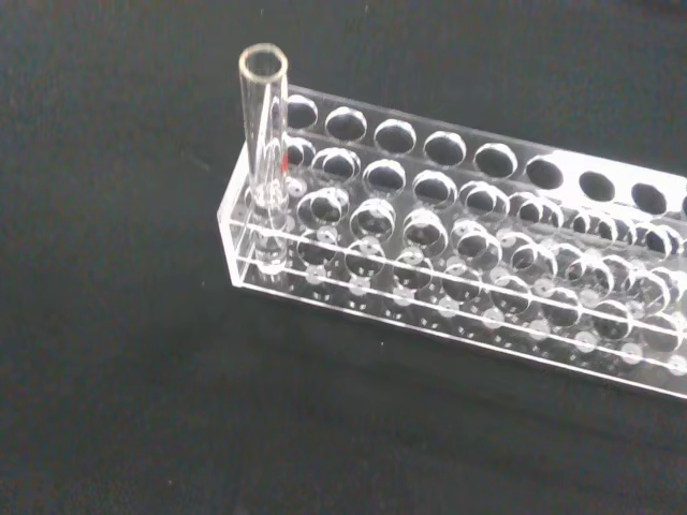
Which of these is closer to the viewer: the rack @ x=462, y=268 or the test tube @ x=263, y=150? test tube
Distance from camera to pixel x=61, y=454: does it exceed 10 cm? Yep.
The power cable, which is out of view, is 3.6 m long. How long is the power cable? The power cable is 3.6 m long.
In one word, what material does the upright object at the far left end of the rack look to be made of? Glass
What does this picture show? A clear plastic rack with rows of round holes stands on a dark surface, with one glass test tube in its left end.
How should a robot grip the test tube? Gently, then lift straight up.
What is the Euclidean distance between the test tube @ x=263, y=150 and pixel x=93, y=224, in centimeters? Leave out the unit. 15
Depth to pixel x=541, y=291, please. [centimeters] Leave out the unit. 30
